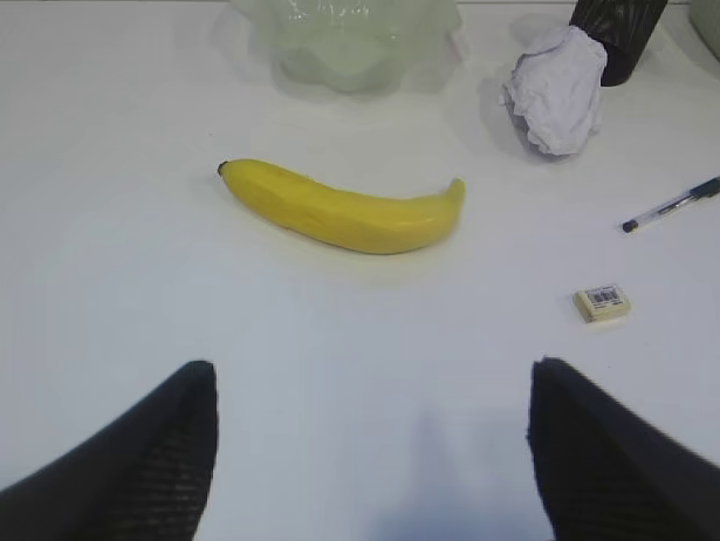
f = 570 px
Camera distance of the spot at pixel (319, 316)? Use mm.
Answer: 400 millimeters.
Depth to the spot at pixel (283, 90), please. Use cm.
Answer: 54.9 centimeters.
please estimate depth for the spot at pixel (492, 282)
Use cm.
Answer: 43.0 centimeters.
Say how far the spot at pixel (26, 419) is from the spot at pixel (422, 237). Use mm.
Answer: 277 millimeters.
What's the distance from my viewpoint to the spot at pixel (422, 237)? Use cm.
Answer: 42.4 centimeters.
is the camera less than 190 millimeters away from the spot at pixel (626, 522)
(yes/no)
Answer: Yes.
